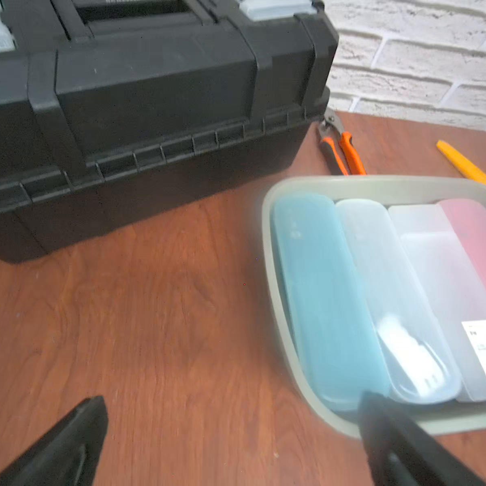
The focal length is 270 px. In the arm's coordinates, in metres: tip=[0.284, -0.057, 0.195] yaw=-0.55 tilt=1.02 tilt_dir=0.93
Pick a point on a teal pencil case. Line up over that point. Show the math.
Teal pencil case: at (331, 322)
Going straight down, the gripper lands at: (208, 418)
Offset right in the image: about 0.117 m
Offset up in the image: about 0.075 m
Image right, in the arm's axes = (cos(yaw), sin(yaw)) = (cos(-0.55), sin(-0.55)) = (0.853, -0.523)
Image up, in the arm's axes = (-sin(yaw), cos(yaw)) = (0.523, 0.853)
Move = offset right * image right + offset up * image up = 0.117 * (0.853, -0.523) + 0.075 * (0.523, 0.853) = (0.139, 0.003) m
New position = tip + move = (0.284, -0.057) + (0.139, 0.003) = (0.423, -0.054) m
Length of the move = sqrt(0.139^2 + 0.003^2) = 0.139 m
Already lined up (within 0.02 m)? 0.139 >= 0.02, so no
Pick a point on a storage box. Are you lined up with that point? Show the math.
Storage box: at (147, 103)
Going straight down, the gripper lands at: (208, 418)
Offset right in the image: about -0.068 m
Offset up in the image: about 0.210 m
Image right, in the arm's axes = (cos(yaw), sin(yaw)) = (cos(-0.55), sin(-0.55)) = (0.853, -0.523)
Image up, in the arm's axes = (-sin(yaw), cos(yaw)) = (0.523, 0.853)
Move = offset right * image right + offset up * image up = -0.068 * (0.853, -0.523) + 0.210 * (0.523, 0.853) = (0.052, 0.215) m
New position = tip + move = (0.284, -0.057) + (0.052, 0.215) = (0.336, 0.158) m
Length of the move = sqrt(0.052^2 + 0.215^2) = 0.221 m
Lined up (within 0.02 m)? 0.221 >= 0.02, so no
